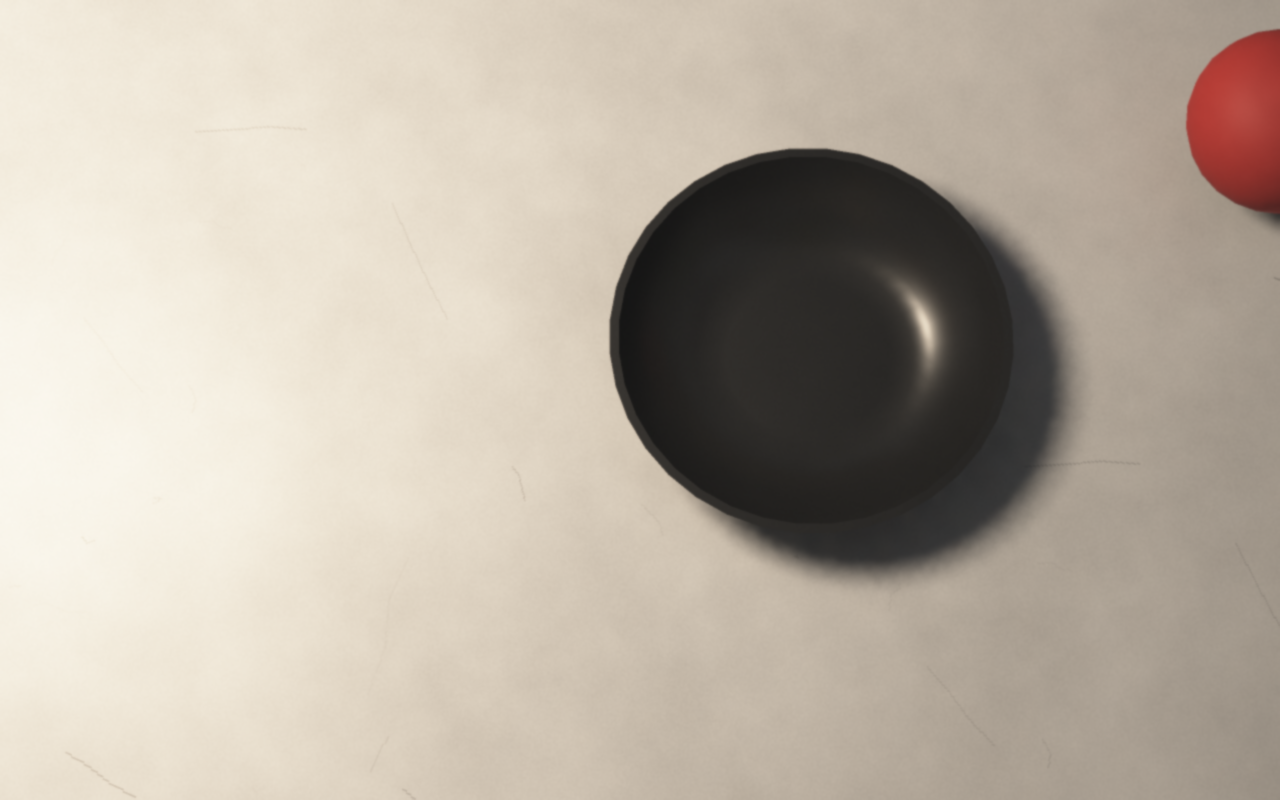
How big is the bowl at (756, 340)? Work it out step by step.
True size ≈ 12.9 cm
Edge pixels: (610, 340), (1012, 340)
Size in the image = 1012 − 610 = 402 px
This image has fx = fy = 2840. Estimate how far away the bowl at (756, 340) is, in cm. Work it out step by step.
Distance from the camera = focal length × true size / size in the image = 2840 × 12.9 / 402 = 91.1 cm
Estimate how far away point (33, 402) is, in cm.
92.9
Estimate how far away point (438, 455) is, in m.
0.924
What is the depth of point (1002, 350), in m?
0.907
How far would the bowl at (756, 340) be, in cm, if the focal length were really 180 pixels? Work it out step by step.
Distance from the camera = focal length × true size / size in the image = 180 × 12.9 / 402 = 5.8 cm
